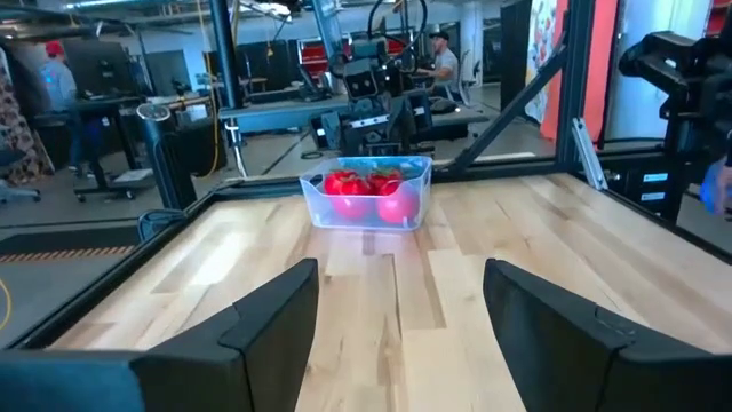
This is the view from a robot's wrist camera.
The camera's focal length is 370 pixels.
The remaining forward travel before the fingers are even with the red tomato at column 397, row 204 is 416 mm.
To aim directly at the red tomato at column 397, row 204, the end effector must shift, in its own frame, down.
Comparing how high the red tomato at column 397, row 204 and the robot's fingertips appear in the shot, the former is higher.
